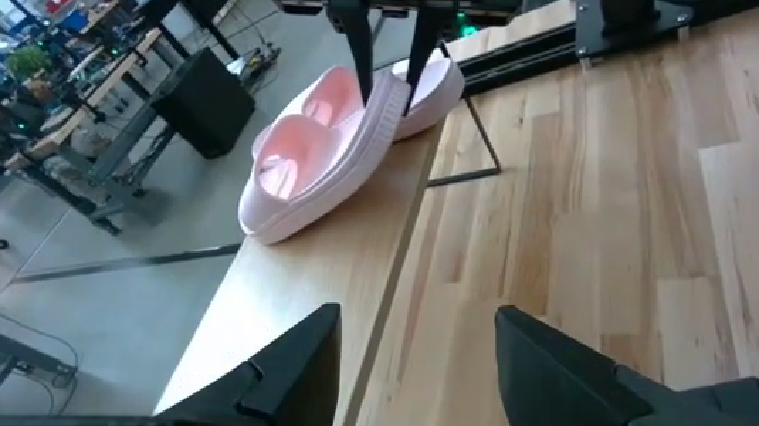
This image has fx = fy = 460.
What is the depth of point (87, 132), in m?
3.067
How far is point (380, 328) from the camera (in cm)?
31.9
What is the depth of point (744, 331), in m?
0.325
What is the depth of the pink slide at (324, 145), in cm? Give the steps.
Actual span ≈ 18.5 cm
Endpoints: (244, 229), (392, 75)
Apparent span = √((392 − 244)² + (229 − 75)²) = 214 px
Distance = focal length × actual span ÷ apparent span = 460 × 18.5 ÷ 214 = 39.8 cm
